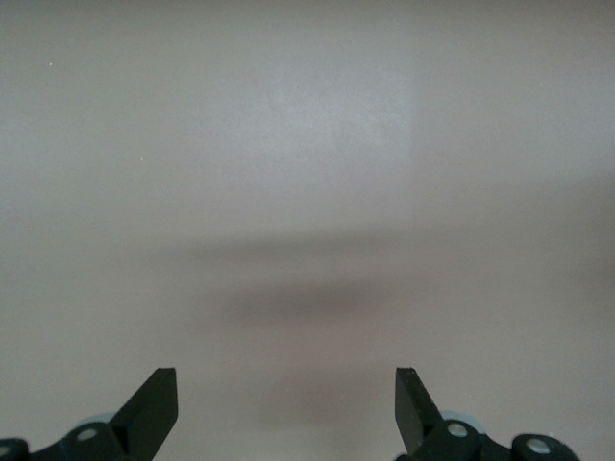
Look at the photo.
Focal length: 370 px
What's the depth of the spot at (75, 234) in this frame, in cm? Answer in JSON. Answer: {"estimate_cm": 56.4}
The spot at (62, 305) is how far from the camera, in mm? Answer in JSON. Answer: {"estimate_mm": 585}
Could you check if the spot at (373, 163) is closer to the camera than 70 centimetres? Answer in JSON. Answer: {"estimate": true}
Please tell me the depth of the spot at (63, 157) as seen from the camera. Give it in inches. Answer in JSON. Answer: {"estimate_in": 21.5}
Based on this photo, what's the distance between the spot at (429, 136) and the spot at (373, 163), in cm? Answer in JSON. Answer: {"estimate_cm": 9.1}
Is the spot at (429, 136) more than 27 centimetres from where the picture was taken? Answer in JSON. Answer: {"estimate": true}
